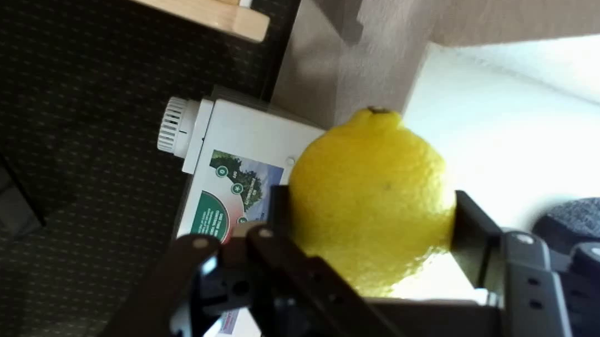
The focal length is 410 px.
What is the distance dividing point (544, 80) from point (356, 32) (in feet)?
0.746

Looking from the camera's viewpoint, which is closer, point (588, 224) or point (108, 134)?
point (588, 224)

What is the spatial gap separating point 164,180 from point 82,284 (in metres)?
0.337

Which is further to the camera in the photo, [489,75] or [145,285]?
[489,75]

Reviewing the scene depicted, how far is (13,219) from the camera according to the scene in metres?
0.926

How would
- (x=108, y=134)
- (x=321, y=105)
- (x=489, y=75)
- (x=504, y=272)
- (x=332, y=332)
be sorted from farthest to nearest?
(x=108, y=134) > (x=321, y=105) > (x=489, y=75) > (x=504, y=272) > (x=332, y=332)

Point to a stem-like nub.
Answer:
[380, 110]

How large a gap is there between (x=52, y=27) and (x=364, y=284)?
0.979 metres

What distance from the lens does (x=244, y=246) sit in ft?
0.403

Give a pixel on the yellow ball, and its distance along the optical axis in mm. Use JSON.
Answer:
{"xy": [372, 196], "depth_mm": 138}

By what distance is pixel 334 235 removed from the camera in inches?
5.48

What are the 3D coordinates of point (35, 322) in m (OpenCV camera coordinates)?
(-0.666, 0.388, 1.030)

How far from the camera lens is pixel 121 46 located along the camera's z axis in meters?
0.908

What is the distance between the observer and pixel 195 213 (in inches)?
16.59

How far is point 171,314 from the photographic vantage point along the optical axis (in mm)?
86

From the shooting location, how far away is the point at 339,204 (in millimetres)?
139

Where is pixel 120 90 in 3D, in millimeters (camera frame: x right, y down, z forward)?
(-413, -179, 930)

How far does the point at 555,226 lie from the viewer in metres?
0.282

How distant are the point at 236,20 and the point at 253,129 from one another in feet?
0.468
